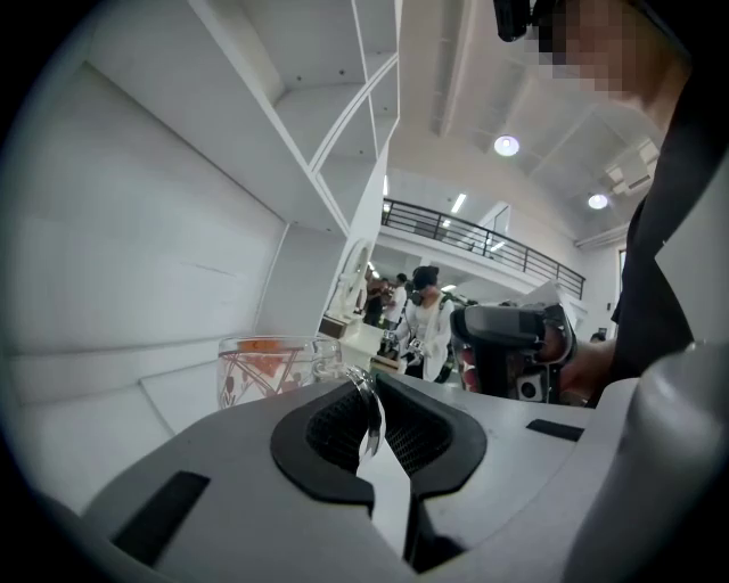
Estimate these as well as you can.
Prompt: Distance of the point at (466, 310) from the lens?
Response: 12.6 cm

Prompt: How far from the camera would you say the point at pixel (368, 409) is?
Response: 9.1 cm

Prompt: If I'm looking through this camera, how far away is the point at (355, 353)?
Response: 110.2 cm

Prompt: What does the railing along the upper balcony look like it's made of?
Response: Dark-painted metal

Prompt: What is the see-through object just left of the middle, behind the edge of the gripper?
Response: It is a clear cup with a reddish pattern on it.

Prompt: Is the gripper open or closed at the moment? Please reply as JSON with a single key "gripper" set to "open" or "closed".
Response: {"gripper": "closed"}

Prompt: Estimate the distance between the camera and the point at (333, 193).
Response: 55.2 cm

